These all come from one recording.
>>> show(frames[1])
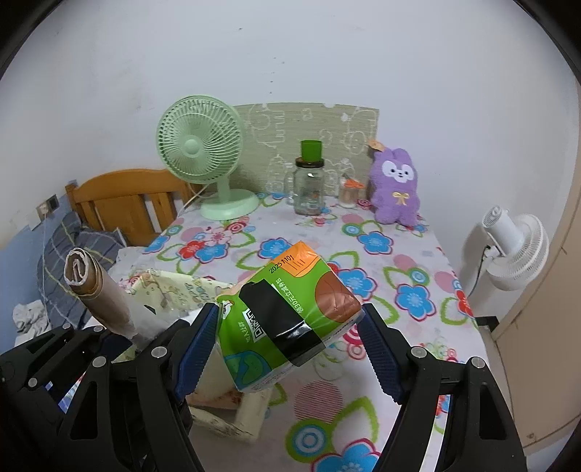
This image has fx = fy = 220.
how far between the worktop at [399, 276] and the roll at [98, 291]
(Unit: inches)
about 16.8 in
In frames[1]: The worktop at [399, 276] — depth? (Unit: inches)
about 15.0 in
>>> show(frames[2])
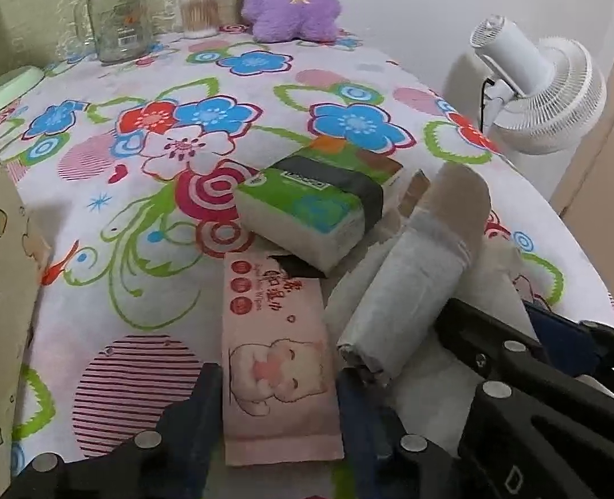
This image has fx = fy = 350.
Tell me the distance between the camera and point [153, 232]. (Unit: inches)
about 6.6 in
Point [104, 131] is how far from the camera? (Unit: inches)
about 9.4 in
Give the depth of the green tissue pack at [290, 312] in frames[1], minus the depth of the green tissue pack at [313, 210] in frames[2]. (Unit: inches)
-1.5 in
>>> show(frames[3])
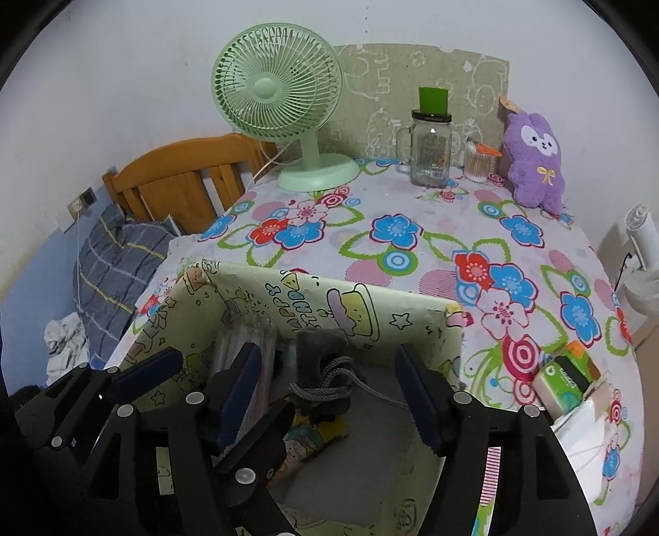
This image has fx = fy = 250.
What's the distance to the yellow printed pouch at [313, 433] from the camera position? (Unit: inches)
about 5.7 in
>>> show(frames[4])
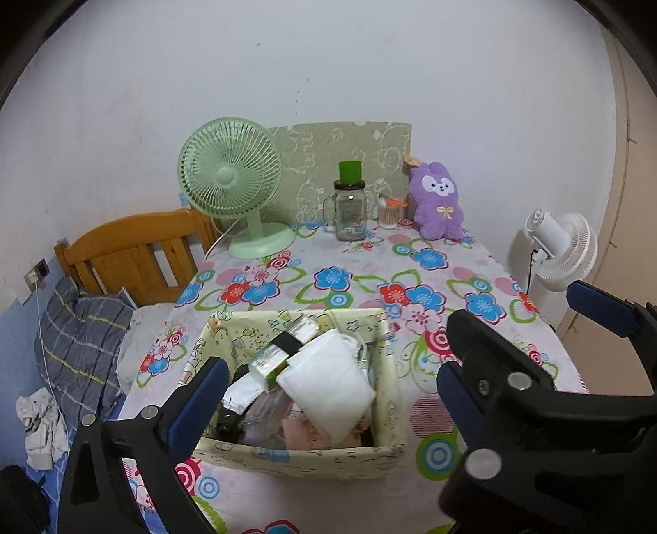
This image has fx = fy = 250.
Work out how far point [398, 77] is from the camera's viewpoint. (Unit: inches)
about 18.4 in
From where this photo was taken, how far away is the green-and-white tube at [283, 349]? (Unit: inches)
about 8.3 in
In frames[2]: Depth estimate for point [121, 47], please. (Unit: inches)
about 14.0 in
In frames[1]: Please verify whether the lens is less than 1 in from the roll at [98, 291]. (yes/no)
no
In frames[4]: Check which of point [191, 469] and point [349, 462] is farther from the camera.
point [191, 469]
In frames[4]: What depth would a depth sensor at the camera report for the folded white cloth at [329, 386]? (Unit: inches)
about 7.9 in
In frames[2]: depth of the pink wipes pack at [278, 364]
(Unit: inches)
about 4.6 in
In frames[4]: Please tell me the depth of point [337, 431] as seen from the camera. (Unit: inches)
about 7.8 in
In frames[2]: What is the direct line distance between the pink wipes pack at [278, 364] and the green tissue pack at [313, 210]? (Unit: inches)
about 2.4 in
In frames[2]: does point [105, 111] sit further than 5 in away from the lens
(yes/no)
yes
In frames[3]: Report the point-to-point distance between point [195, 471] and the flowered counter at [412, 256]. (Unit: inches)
about 11.8 in
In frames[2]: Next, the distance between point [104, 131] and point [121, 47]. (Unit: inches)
about 8.5 in
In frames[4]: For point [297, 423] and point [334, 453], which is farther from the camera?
point [297, 423]
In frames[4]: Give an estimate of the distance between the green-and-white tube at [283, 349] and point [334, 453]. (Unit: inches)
about 3.9 in
